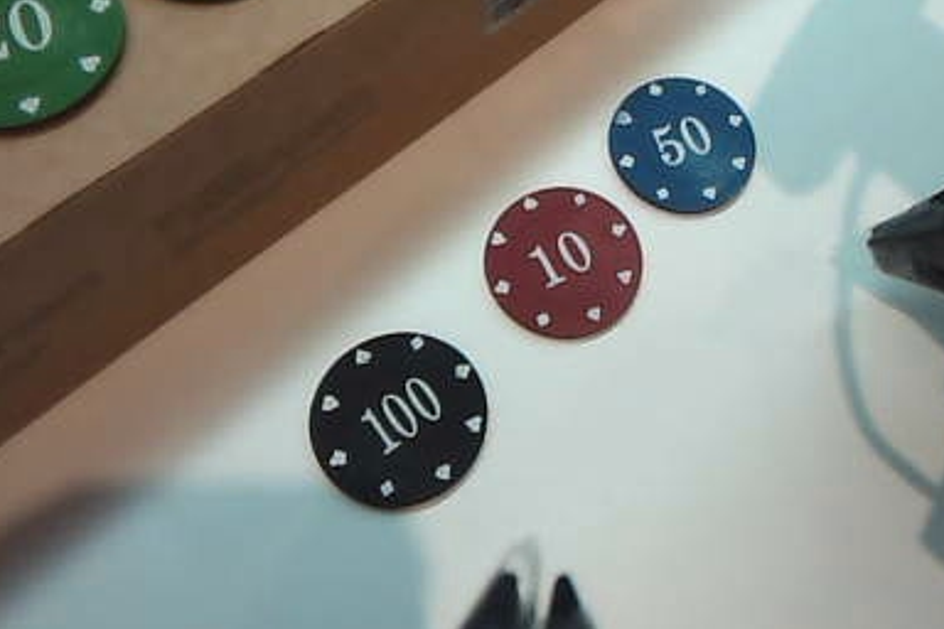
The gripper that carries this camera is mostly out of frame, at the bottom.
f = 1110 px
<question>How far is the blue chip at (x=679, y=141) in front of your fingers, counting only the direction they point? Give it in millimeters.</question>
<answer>192</answer>
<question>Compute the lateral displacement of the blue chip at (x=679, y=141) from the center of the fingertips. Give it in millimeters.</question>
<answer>right: 18</answer>
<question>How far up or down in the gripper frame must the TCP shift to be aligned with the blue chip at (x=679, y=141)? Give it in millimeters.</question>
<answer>down: 53</answer>
